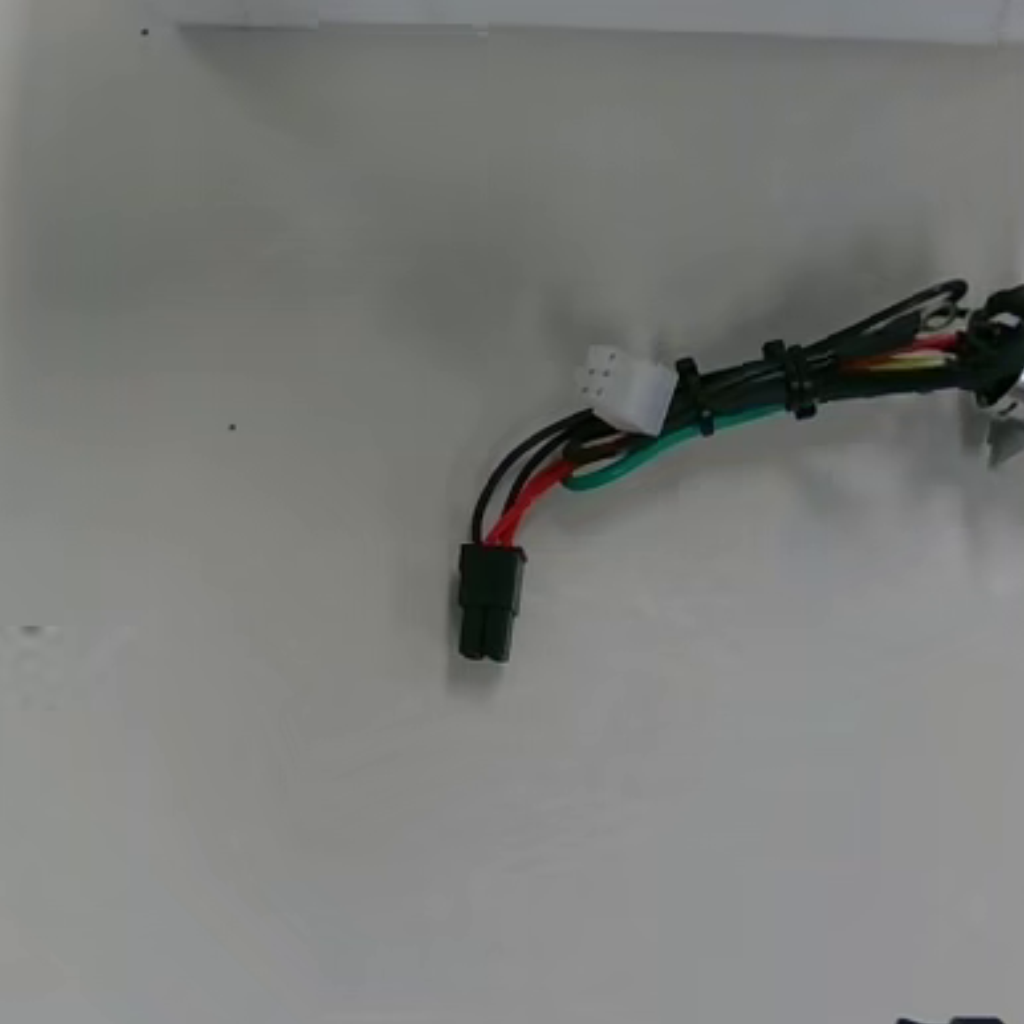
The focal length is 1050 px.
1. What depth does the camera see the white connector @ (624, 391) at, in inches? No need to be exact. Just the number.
9
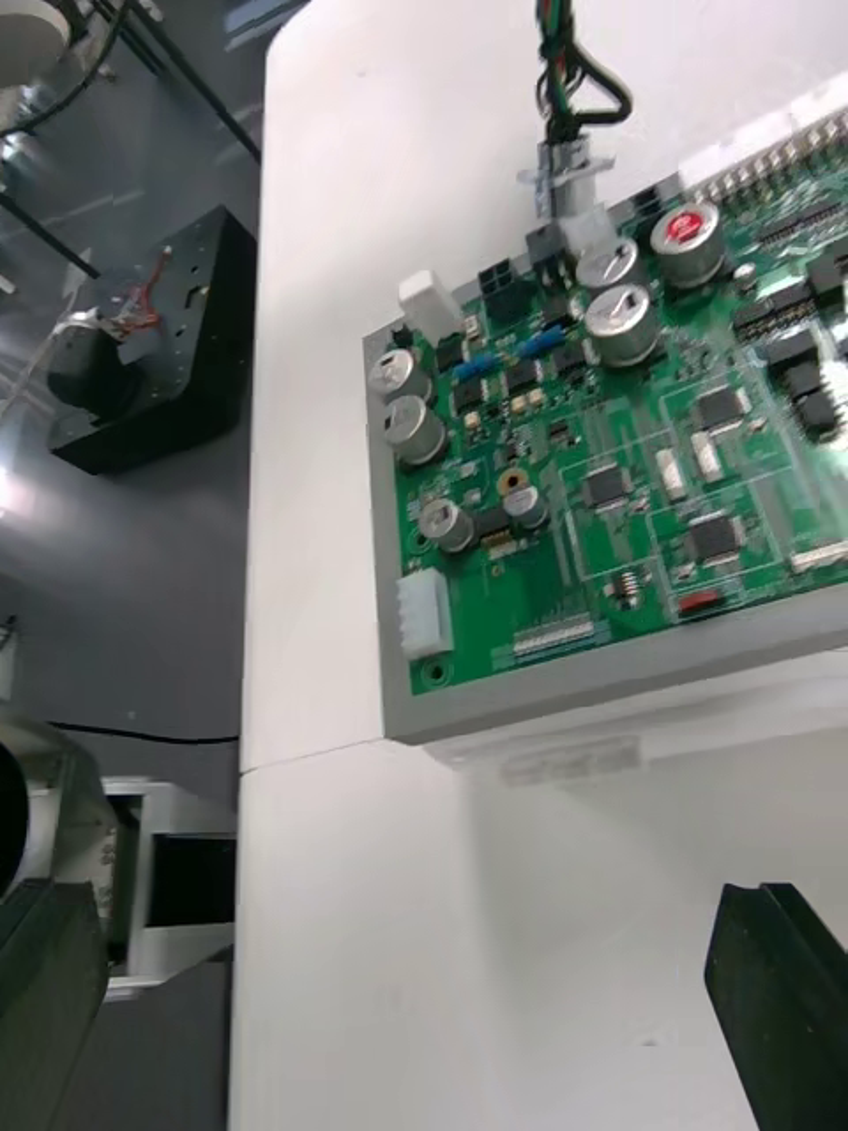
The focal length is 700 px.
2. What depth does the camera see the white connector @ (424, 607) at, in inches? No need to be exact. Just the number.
8
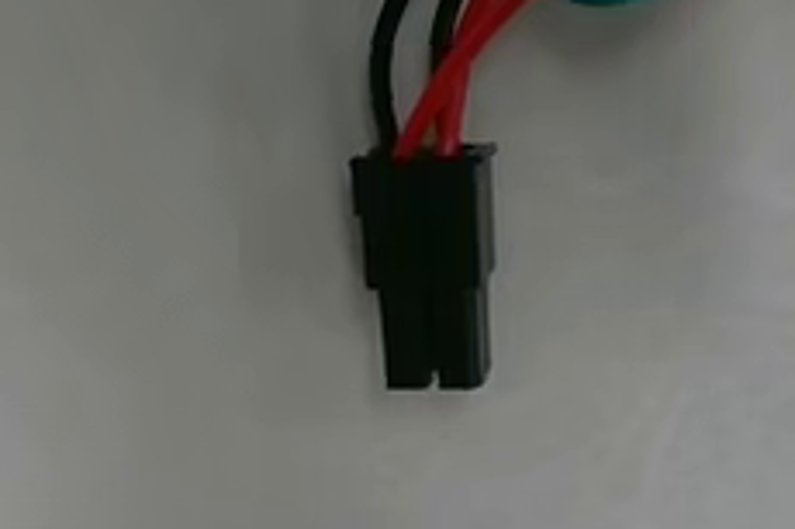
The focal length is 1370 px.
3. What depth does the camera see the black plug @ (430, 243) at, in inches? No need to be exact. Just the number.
6
